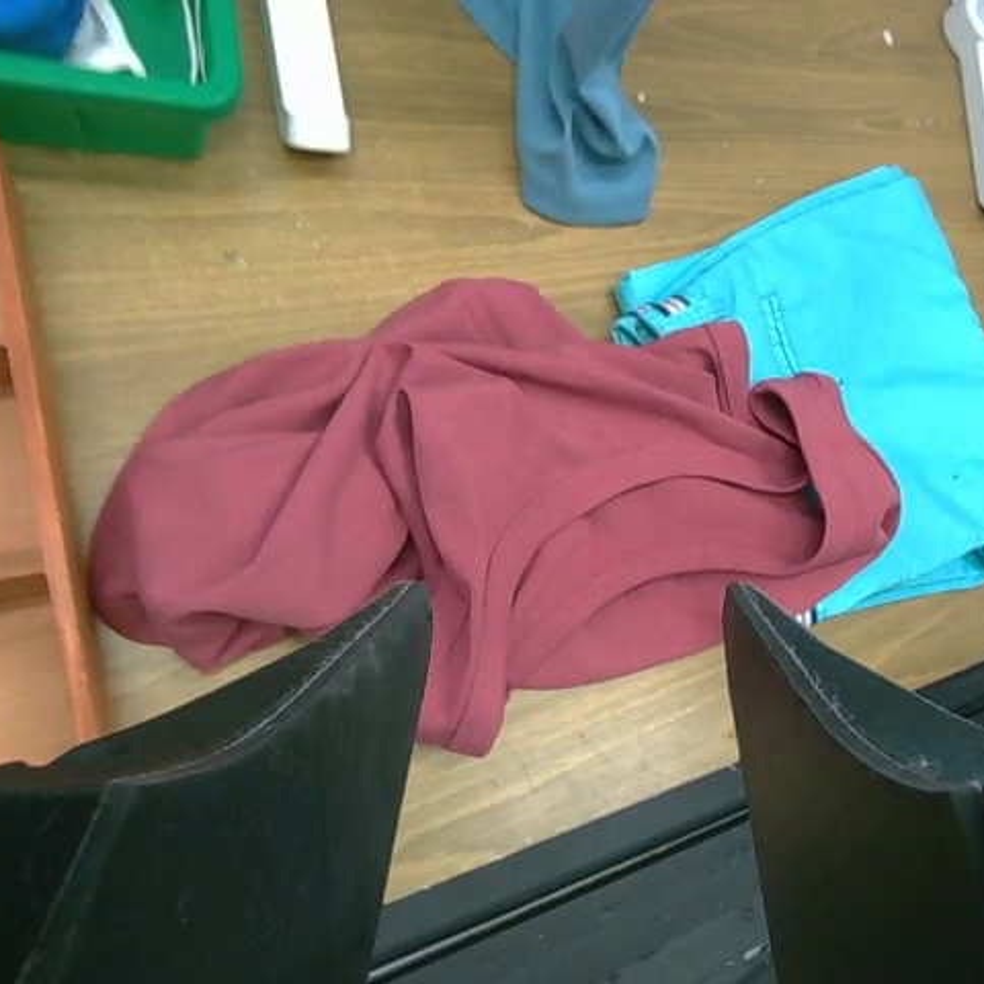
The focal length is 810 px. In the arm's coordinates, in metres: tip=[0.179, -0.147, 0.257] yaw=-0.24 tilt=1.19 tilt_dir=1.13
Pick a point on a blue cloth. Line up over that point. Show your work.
Blue cloth: at (589, 152)
Going straight down, the gripper lands at: (356, 671)
Offset right in the picture ≈ 0.097 m
Offset up in the picture ≈ 0.283 m
Picture right, in the arm's axes = (cos(yaw), sin(yaw)) = (cos(-0.24), sin(-0.24)) = (0.971, -0.238)
Picture up, in the arm's axes = (-sin(yaw), cos(yaw)) = (0.238, 0.971)
Move = offset right · picture right + offset up · picture up = 0.097 · (0.971, -0.238) + 0.283 · (0.238, 0.971) = (0.162, 0.252) m
Target = tip + move = (0.179, -0.147) + (0.162, 0.252) = (0.341, 0.105) m
Distance to move = √(0.162² + 0.252²) = 0.300 m
Already lined up (within 0.02 m)? 0.300 ≥ 0.02, so no
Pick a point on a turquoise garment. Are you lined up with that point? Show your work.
Turquoise garment: at (843, 285)
Going straight down, the gripper lands at: (356, 671)
Offset right in the picture ≈ 0.277 m
Offset up in the picture ≈ 0.246 m
Picture right, in the arm's axes = (cos(yaw), sin(yaw)) = (cos(-0.24), sin(-0.24)) = (0.971, -0.238)
Picture up, in the arm's axes = (-sin(yaw), cos(yaw)) = (0.238, 0.971)
Move = offset right · picture right + offset up · picture up = 0.277 · (0.971, -0.238) + 0.246 · (0.238, 0.971) = (0.328, 0.173) m
Target = tip + move = (0.179, -0.147) + (0.328, 0.173) = (0.507, 0.026) m
Distance to move = √(0.328² + 0.173²) = 0.371 m
Lined up (within 0.02 m)? 0.371 ≥ 0.02, so no
